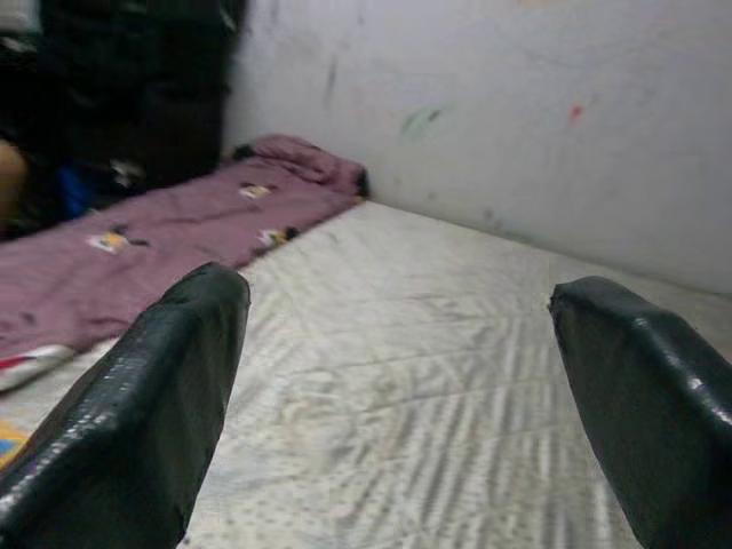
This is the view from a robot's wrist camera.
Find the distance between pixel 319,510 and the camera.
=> About 0.516 m.
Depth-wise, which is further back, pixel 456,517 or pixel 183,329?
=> Pixel 456,517.
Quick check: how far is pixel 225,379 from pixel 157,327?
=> About 0.024 m.
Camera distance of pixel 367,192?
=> About 1.536 m.
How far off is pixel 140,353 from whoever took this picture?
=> About 0.063 m.
